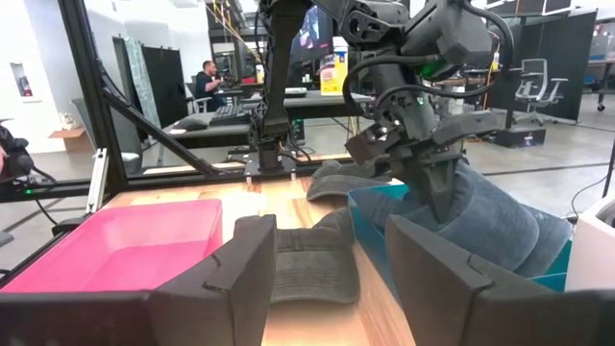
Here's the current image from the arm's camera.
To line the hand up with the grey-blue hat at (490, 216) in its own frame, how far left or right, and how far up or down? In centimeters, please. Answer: It's 19 cm right and 10 cm down.
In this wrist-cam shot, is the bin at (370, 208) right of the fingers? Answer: Yes.
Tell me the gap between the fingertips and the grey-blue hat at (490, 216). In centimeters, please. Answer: Something like 30 cm.
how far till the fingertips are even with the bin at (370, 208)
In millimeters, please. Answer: 259 mm forward.
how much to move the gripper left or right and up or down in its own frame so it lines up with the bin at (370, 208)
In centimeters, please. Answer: The gripper should go 7 cm right and 12 cm down.
